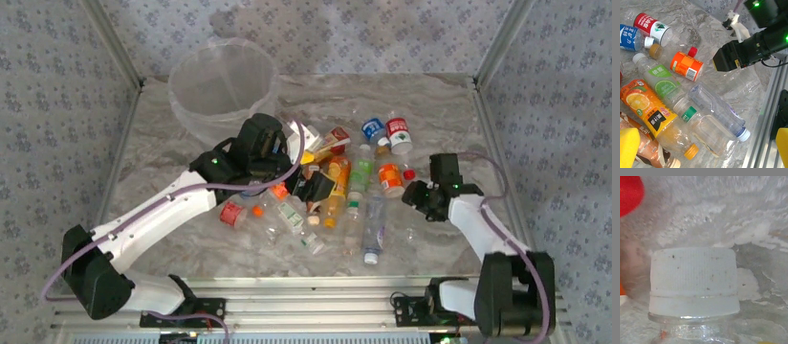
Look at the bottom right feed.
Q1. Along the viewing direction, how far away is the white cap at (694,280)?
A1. Roughly 7.3 centimeters.

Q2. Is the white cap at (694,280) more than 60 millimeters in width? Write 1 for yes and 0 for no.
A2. 0

